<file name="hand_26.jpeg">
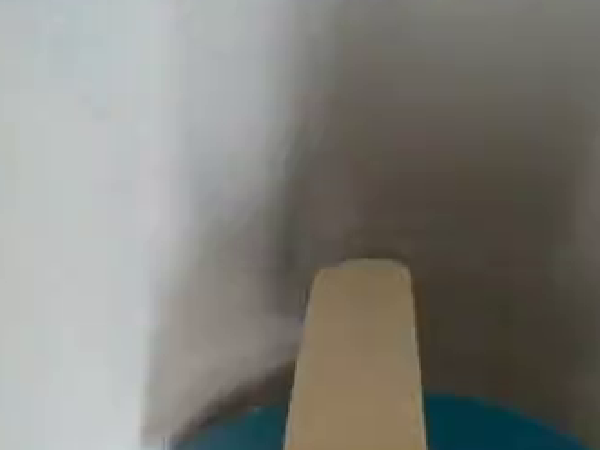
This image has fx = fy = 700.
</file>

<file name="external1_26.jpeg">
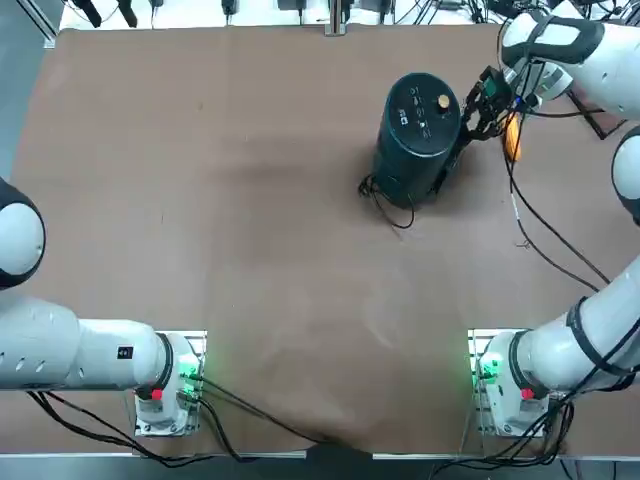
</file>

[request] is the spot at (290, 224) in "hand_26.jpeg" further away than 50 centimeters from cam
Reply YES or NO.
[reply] NO
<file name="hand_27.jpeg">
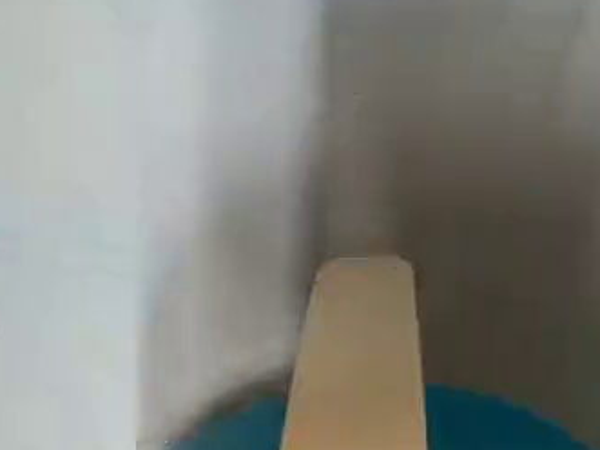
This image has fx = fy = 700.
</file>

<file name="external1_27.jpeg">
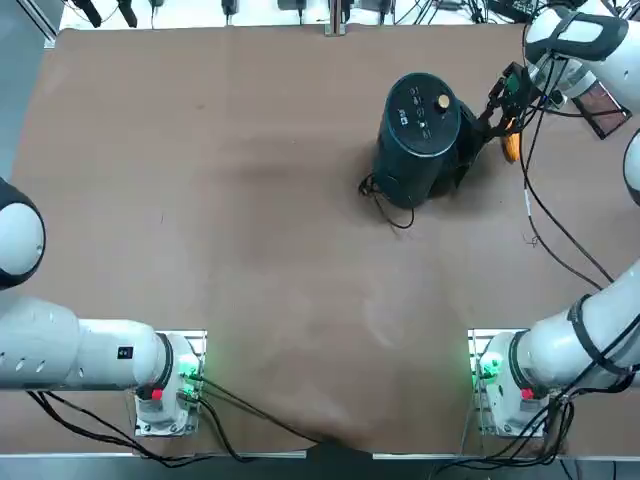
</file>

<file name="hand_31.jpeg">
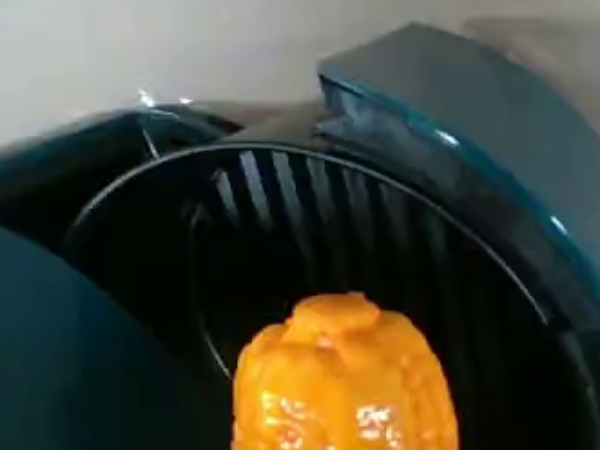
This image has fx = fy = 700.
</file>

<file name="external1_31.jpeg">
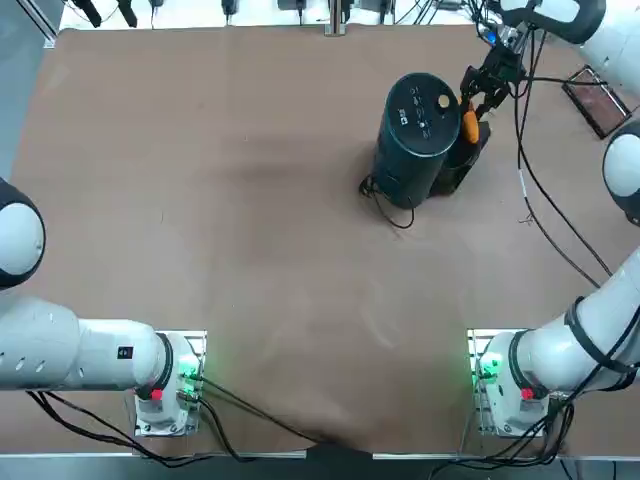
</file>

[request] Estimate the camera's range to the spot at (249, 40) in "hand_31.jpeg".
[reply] about 31.5 centimeters
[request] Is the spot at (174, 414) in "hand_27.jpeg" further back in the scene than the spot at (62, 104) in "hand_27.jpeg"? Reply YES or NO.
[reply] YES
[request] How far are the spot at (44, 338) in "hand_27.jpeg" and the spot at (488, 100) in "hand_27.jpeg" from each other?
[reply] about 18.2 centimeters
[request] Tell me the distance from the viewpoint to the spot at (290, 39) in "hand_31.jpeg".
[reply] about 30.6 centimeters
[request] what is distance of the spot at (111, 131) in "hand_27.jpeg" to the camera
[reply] about 23.6 centimeters
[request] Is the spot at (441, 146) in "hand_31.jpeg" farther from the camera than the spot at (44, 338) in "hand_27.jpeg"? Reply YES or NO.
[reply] NO
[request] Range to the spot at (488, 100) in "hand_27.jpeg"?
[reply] about 21.7 centimeters
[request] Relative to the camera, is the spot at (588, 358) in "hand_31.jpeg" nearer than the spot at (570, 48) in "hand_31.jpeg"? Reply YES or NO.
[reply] YES
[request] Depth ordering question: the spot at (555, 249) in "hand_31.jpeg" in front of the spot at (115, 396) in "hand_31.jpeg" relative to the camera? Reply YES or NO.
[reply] YES
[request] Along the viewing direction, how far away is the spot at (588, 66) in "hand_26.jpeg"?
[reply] about 20.6 centimeters
